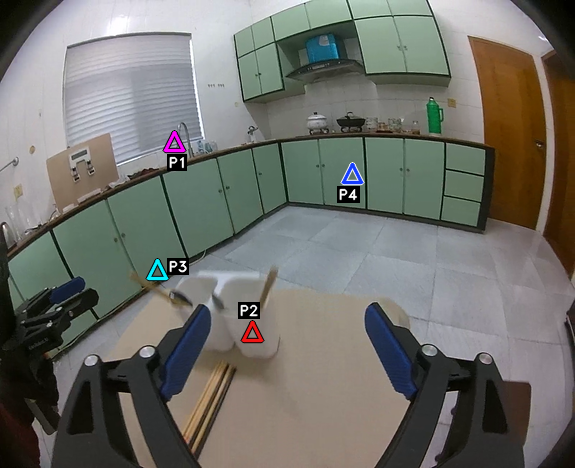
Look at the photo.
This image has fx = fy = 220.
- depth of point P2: 1 foot.
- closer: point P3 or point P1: Point P3.
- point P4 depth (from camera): 6 feet.
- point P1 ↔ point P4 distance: 6 feet.
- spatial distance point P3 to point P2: 5 feet.
